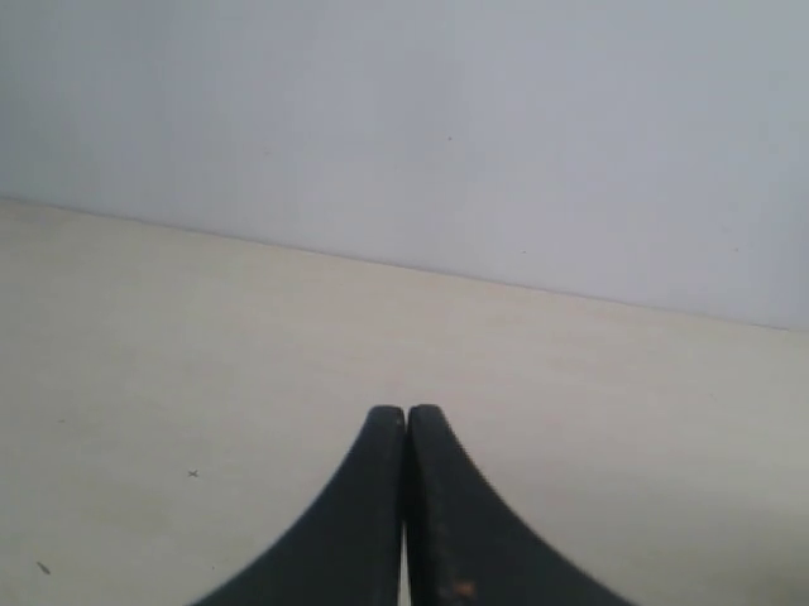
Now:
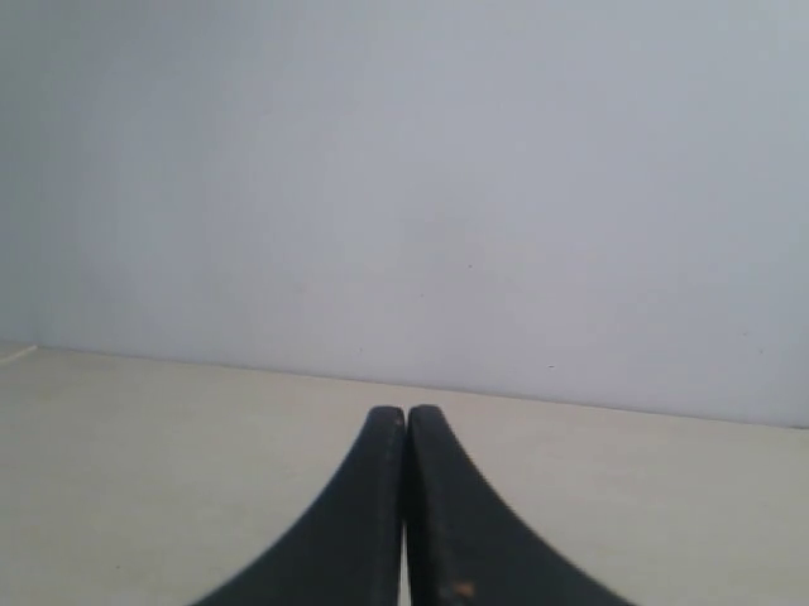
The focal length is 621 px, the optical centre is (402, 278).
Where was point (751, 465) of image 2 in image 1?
[712, 358]
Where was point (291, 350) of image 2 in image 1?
[254, 217]
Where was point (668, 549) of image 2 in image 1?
[623, 432]
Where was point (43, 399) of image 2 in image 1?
out of view
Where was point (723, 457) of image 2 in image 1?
[686, 349]
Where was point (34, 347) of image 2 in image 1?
out of view
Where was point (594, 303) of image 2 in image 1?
[577, 187]
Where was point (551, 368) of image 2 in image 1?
[524, 252]
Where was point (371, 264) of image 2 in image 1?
[343, 129]
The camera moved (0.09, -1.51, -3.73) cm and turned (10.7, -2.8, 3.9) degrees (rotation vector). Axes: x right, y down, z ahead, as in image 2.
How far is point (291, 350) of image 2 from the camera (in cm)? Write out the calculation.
In image 1: (254, 217)
Lens distortion: small
Corrected for the turn = (254, 217) rotated by (-10.7, 2.8, -3.9) degrees = (286, 342)
Shift in y = 342 - 350 = -8 px, too small to triangulate
Depth by eye: about 87.6 cm
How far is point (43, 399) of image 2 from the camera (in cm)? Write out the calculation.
In image 1: out of view, so can't triangulate
Depth by eye: about 86.0 cm
